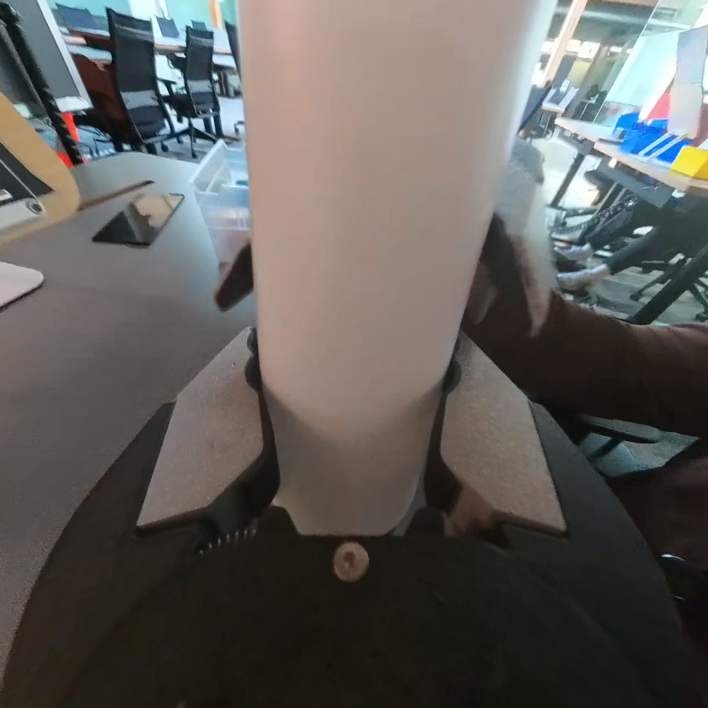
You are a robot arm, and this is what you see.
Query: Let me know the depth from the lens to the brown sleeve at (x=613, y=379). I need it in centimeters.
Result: It's about 29.9 cm away.
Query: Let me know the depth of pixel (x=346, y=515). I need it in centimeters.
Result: It's about 11.2 cm away.
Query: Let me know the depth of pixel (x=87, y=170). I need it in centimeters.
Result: It's about 58.9 cm away.
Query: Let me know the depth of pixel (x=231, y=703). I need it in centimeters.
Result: It's about 3.7 cm away.
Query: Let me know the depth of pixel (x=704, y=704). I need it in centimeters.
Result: It's about 16.4 cm away.
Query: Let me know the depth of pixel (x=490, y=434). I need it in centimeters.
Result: It's about 7.8 cm away.
